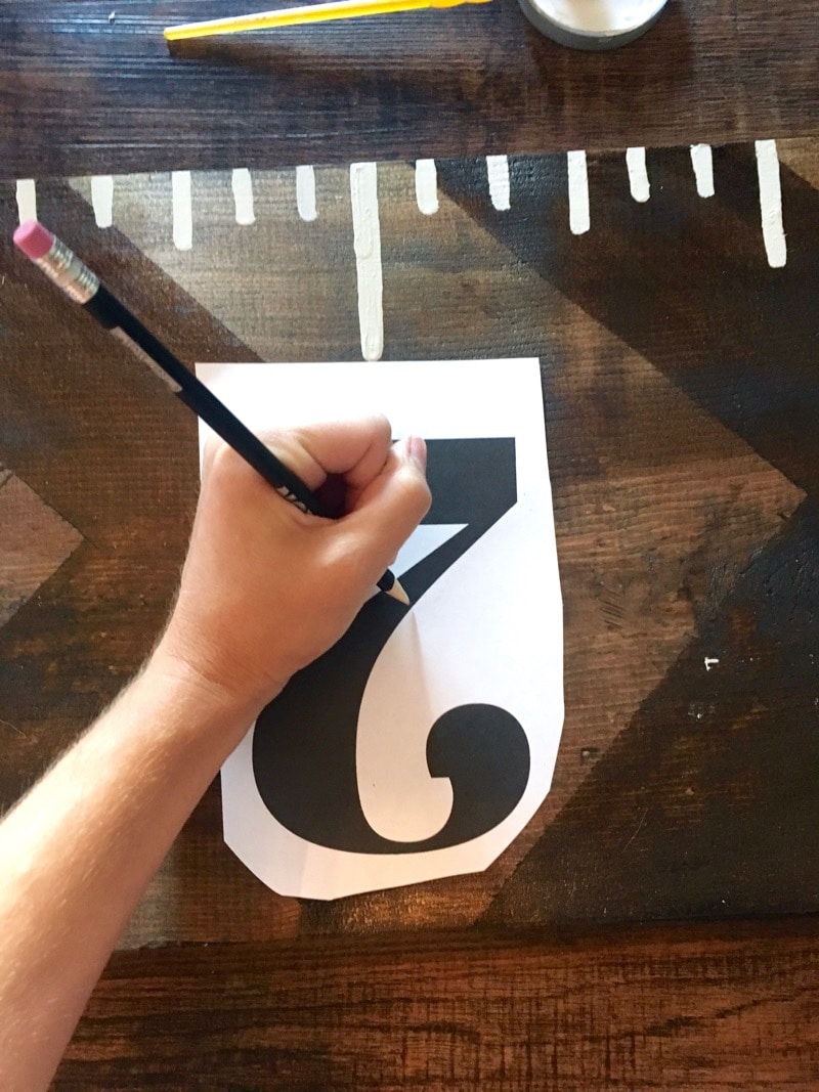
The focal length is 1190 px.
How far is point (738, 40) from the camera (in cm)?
52.6
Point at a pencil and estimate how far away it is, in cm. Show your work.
Pixel: (168, 370)
Endpoints: (20, 226), (407, 603)
Span in pixels = √((407 − 20)² + (603 − 226)²) = 540 px
Actual span ≈ 16.7 cm
Depth = focal length × actual span ÷ span in pixels = 1190 × 16.7 ÷ 540 = 36.8 cm
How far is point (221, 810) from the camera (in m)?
0.472
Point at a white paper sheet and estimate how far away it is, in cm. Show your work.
Pixel: (416, 662)
Endpoints: (377, 889), (460, 364)
Span in pixels = √((460 − 377)² + (889 − 364)²) = 532 px
Actual span ≈ 21.5 cm
Depth = focal length × actual span ÷ span in pixels = 1190 × 21.5 ÷ 532 = 48.1 cm
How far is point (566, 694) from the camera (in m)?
0.483
